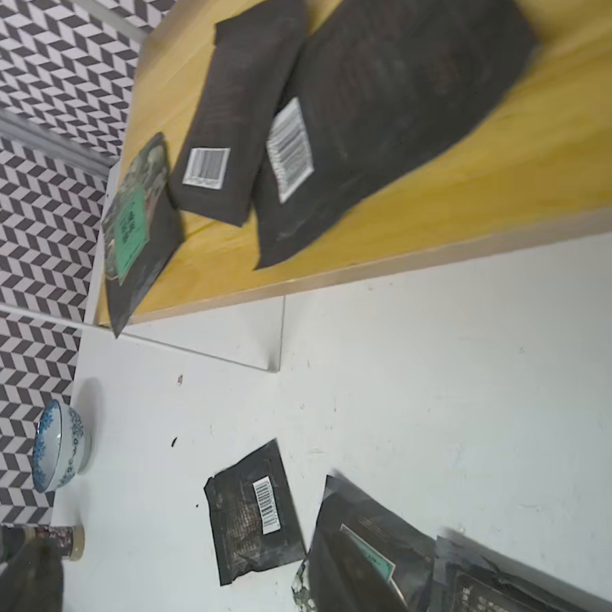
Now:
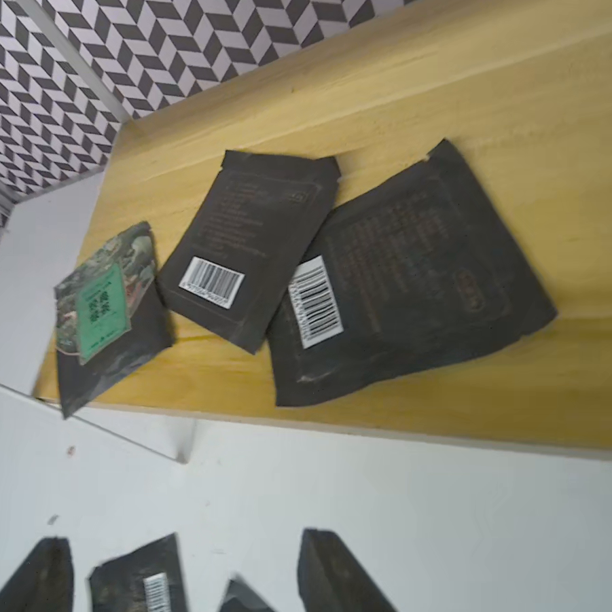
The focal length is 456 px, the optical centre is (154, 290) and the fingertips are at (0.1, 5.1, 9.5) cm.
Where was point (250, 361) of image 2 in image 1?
[241, 234]
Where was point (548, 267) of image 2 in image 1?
out of view
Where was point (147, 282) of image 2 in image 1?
[159, 190]
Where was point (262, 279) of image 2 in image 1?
[244, 146]
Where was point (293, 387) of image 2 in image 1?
[273, 247]
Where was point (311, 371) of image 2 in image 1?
[288, 225]
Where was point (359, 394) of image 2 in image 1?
[331, 232]
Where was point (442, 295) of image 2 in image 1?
[411, 86]
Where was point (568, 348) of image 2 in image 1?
[564, 92]
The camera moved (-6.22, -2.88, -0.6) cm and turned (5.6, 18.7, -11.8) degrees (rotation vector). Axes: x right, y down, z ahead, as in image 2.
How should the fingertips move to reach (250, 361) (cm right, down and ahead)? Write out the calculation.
Match in image 1: (241, 234)
Lens distortion: small
Corrected for the turn = (241, 234) rotated by (-5.6, -18.7, 11.8) degrees = (96, 283)
Shift in x = 96 − 250 = -154 px
Pixels from centre = 96 − 154 = -58 px
Depth = (focal length × move right − pixels from centre × move ahead) / shift = (456 × (-6.22) − (-58) × (-0.6)) / (-154) = (-2836.32 − 34.8) / (-154) = -2871.12 / (-154) = 18.6 cm
Right of the camera ≈ 3.9 cm
Down from the camera ≈ 2.7 cm
Offset = (right, down, depth) − fingertips = (3.9, 2.7, 18.6) − (0.1, 5.1, 9.5) = (3.8, -2.4, 9.1) cm
Would closing now pinch that exact spot? no
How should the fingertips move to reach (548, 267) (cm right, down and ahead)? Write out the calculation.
Match in image 1: out of view, so can't triangulate
Depth by eye ≈ 14.1 cm
Right of the camera = (x − centre x) × depth / focal length = (548 − 154) × 14.1 / 456 = 12.2 cm
Down from the camera = (y − centre y) × depth / focal length = (267 − 290) × 14.1 / 456 = -0.7 cm
Offset = (right, down, depth) − fingertips = (12.2, -0.7, 14.1) − (0.1, 5.1, 9.5) = (12.1, -5.8, 4.6) cm
Would closing now pinch that exact spot? no
